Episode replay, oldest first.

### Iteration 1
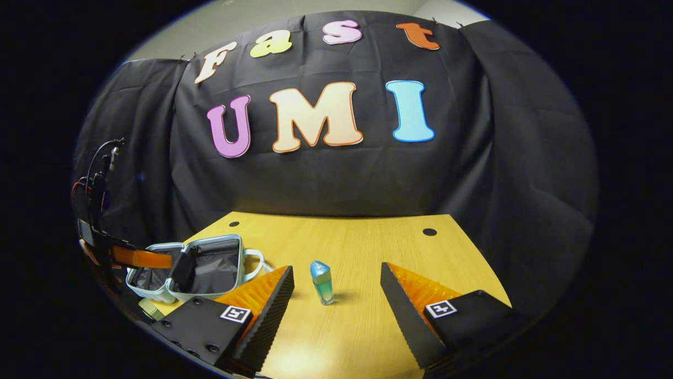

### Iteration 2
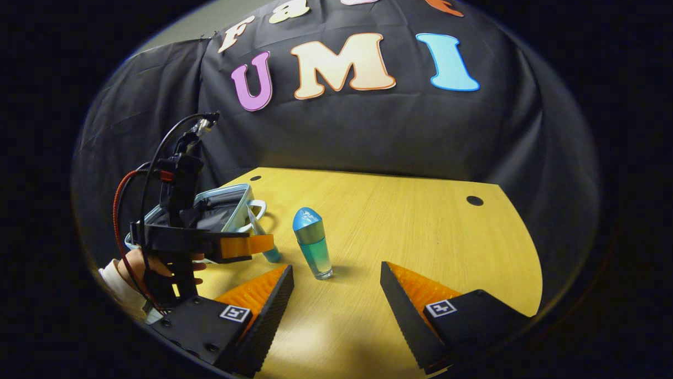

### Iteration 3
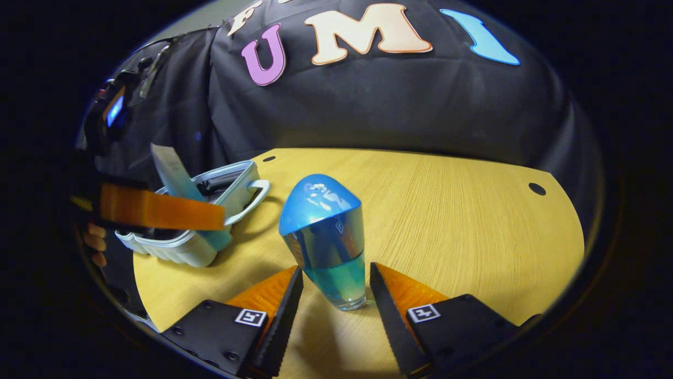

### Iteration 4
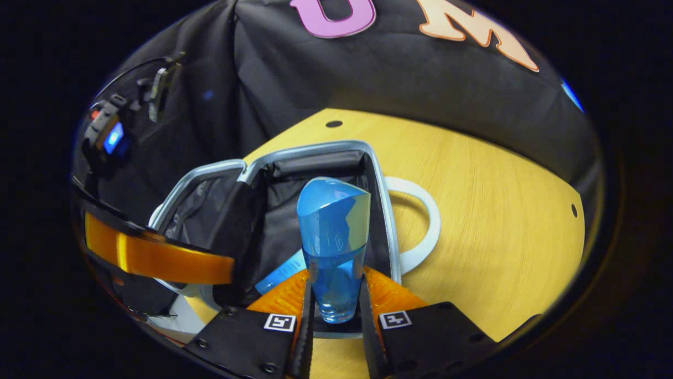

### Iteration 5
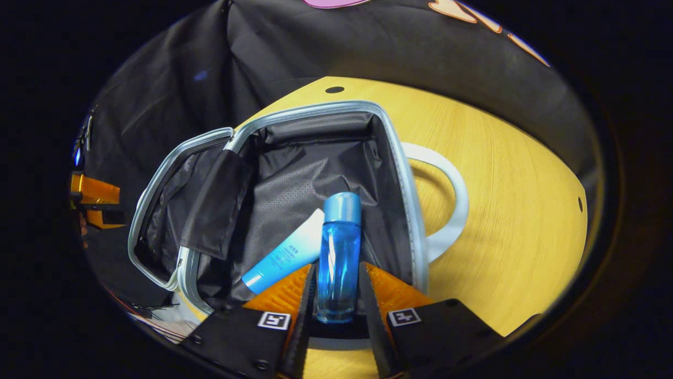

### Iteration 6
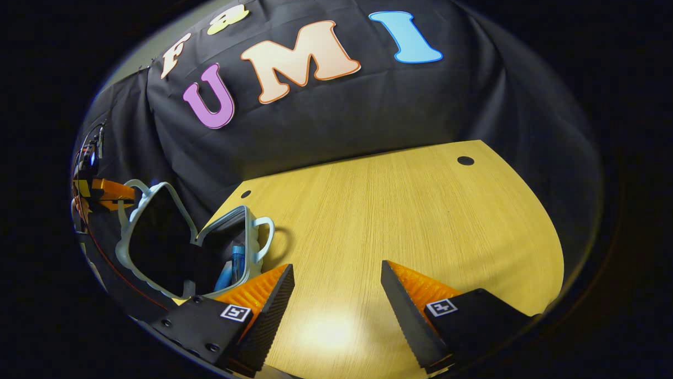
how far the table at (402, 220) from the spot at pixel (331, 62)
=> 22.5 in.
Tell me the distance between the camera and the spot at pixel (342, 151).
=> 25.9 in.
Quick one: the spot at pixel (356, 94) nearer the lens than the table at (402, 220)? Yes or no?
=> No.
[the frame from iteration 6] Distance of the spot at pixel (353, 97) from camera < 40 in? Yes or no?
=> Yes.
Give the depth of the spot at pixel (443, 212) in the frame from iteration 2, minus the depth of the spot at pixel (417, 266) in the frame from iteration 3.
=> 8.6 in.
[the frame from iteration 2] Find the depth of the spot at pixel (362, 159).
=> 25.8 in.
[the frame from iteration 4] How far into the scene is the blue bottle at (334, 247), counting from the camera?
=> 3.2 in.
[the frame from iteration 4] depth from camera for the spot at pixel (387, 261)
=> 6.3 in.
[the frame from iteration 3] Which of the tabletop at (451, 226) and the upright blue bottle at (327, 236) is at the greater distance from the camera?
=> The tabletop.
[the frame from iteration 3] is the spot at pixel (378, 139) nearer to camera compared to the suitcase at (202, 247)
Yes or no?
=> No.
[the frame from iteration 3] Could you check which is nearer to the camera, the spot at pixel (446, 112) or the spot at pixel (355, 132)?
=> The spot at pixel (446, 112).
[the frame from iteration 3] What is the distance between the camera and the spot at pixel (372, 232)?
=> 9.0 in.
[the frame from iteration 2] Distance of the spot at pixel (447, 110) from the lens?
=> 17.4 in.
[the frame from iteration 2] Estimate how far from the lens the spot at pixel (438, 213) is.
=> 15.0 in.
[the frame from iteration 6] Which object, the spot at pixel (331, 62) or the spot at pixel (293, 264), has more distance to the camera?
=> The spot at pixel (331, 62).
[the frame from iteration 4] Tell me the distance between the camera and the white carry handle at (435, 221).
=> 7.6 in.
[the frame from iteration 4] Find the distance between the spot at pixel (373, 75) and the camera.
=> 17.0 in.
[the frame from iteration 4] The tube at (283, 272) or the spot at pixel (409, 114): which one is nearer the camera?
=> The tube at (283, 272).
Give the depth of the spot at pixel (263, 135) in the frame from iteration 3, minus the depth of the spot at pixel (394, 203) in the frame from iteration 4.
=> 18.9 in.
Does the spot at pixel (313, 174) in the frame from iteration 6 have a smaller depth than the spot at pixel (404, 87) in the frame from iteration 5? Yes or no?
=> No.
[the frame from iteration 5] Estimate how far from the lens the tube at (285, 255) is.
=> 6.2 in.
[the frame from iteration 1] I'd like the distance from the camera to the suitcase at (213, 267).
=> 16.5 in.
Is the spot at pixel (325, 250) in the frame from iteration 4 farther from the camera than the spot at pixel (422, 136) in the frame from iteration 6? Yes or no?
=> No.
